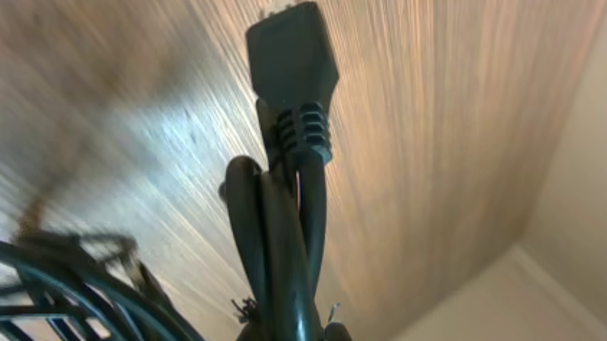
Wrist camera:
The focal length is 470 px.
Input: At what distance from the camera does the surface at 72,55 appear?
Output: 8.6in
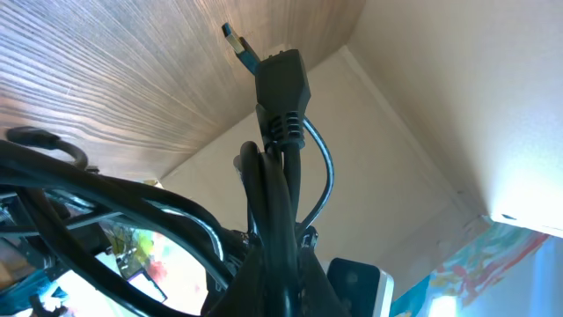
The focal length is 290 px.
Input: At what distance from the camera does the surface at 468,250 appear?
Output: 93.7in
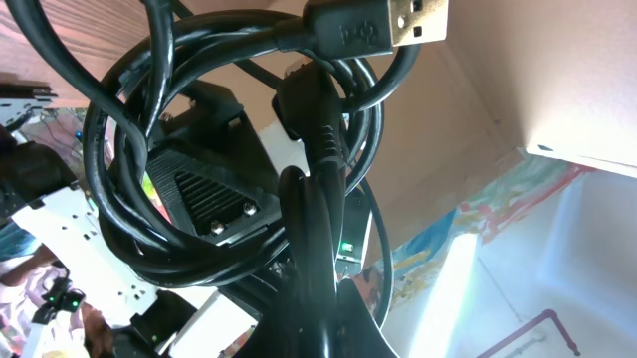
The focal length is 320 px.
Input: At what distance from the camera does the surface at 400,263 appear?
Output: 109.1in
